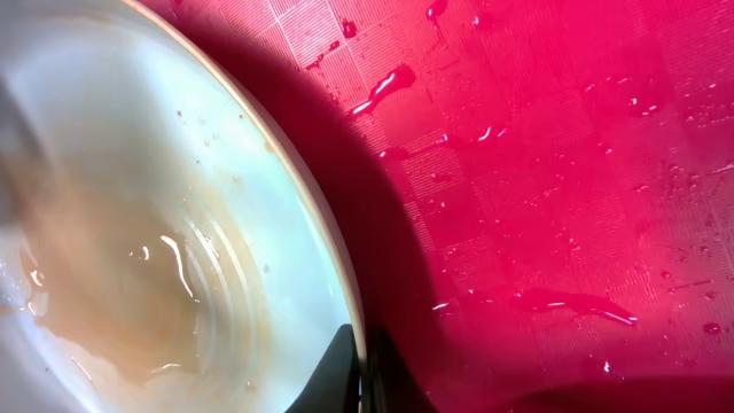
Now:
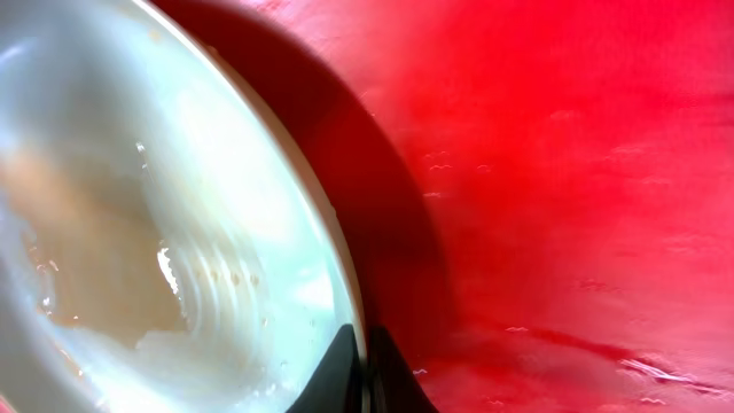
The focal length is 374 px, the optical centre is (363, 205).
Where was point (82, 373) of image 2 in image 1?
out of view
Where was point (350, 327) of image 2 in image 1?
on the gripper
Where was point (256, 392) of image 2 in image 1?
out of view
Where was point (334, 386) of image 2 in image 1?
on the gripper
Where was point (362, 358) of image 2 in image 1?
on the gripper
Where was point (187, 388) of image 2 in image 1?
out of view
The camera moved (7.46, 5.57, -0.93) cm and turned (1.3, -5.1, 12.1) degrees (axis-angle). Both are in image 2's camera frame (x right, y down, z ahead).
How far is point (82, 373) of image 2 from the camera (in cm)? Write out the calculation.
In image 1: out of view, so can't triangulate
Estimated depth ~ 13.7 cm
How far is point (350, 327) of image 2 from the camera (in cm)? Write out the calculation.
In image 1: it moves with the camera, so can't triangulate
Estimated depth ~ 8.8 cm
